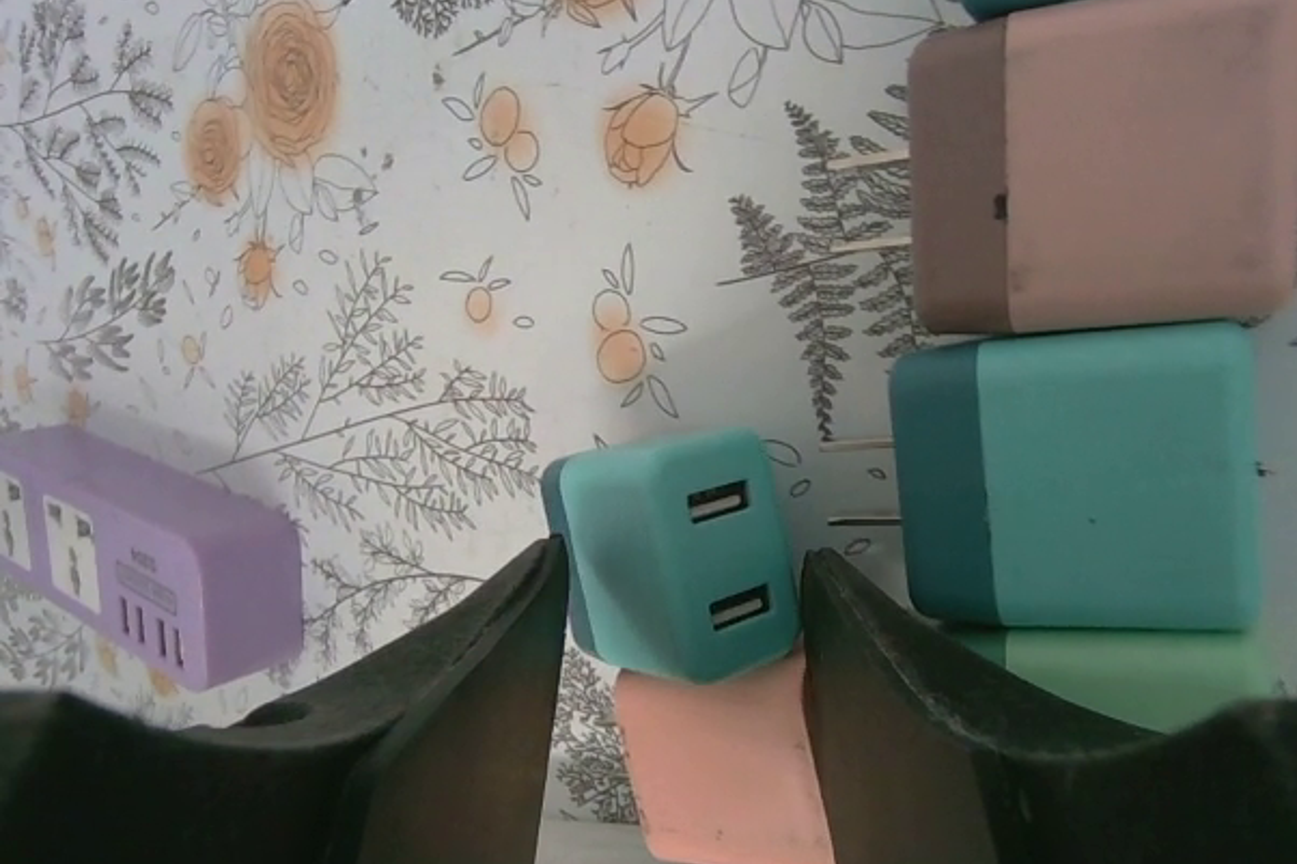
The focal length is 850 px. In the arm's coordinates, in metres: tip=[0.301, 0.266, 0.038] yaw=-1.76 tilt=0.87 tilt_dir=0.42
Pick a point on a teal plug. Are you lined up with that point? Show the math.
Teal plug: pixel (671, 550)
Going straight down, the gripper lands at: (683, 566)
Error right in the image ≈ 0.007 m
Error up in the image ≈ 0.008 m
Image right, in the arm's axes = (cos(yaw), sin(yaw)) = (cos(-1.76), sin(-1.76)) = (-0.188, -0.982)
Image up, in the arm's axes = (-sin(yaw), cos(yaw)) = (0.982, -0.188)
Move = error right * image right + error up * image up = 0.007 * (-0.188, -0.982) + 0.008 * (0.982, -0.188) = (0.007, -0.008) m
New position = tip + move = (0.301, 0.266) + (0.007, -0.008) = (0.308, 0.258) m
Distance to move = sqrt(0.007^2 + (-0.008)^2) = 0.011 m
Lined up (within 0.02 m)? 0.011 < 0.02, so yes
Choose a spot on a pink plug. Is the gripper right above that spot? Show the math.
Pink plug: pixel (722, 796)
Going straight down, the gripper lands at: (683, 566)
Error right in the image ≈ 0.009 m
Error up in the image ≈ -0.041 m
Image right, in the arm's axes = (cos(yaw), sin(yaw)) = (cos(-1.76), sin(-1.76)) = (-0.188, -0.982)
Image up, in the arm's axes = (-sin(yaw), cos(yaw)) = (0.982, -0.188)
Move = error right * image right + error up * image up = 0.009 * (-0.188, -0.982) + (-0.041) * (0.982, -0.188) = (-0.042, -0.001) m
New position = tip + move = (0.301, 0.266) + (-0.042, -0.001) = (0.259, 0.265) m
Distance to move = sqrt((-0.042)^2 + (-0.001)^2) = 0.042 m
Lined up (within 0.02 m)? 0.042 >= 0.02, so no
